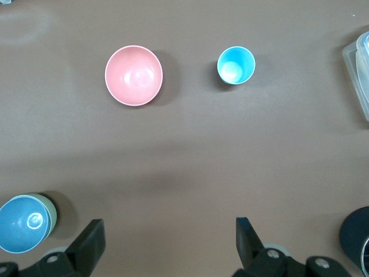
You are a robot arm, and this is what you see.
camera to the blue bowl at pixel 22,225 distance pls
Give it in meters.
The camera is 0.579 m from the blue bowl at pixel 22,225.
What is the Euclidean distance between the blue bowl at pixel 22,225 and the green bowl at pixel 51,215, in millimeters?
Around 92 mm.
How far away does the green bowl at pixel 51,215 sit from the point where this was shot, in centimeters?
It's about 56.4 cm away.
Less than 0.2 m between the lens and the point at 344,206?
No
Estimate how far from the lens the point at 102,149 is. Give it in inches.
Depth: 23.1 in.
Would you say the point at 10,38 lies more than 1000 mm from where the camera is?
No
